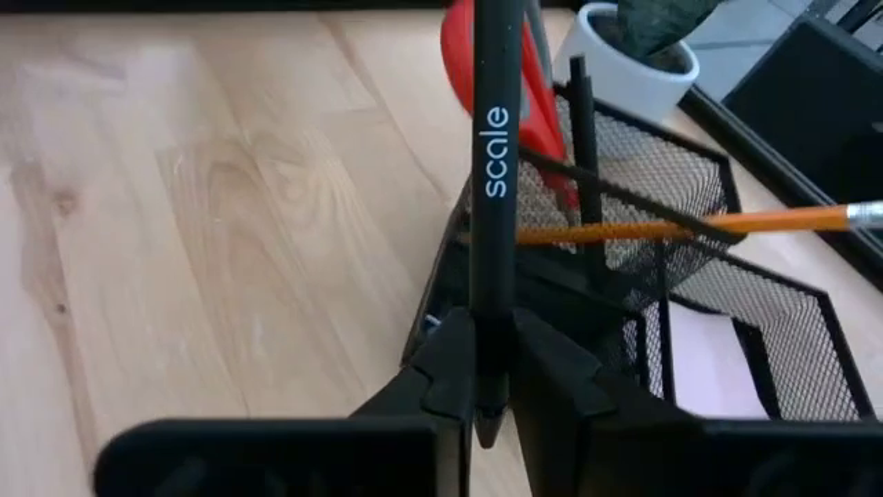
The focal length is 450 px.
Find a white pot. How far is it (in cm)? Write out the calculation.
Pixel: (639, 89)
Endpoints: (568, 34), (684, 92)
Span in pixels = sqrt((684 - 568)**2 + (92 - 34)**2) = 130 px
Real span ~ 9.1 cm
Depth = focal length * real span / span in pixels = 450 * 9.1 / 130 = 31.5 cm
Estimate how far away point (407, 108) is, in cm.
31.6
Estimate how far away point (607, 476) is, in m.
0.052
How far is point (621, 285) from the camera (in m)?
0.205
